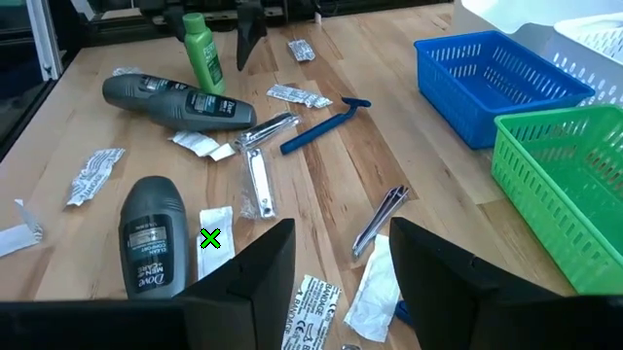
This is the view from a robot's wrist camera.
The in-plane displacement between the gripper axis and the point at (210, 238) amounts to 9.5 cm left and 7.7 cm down.
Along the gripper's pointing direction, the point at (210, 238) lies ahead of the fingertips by 11.5 cm.
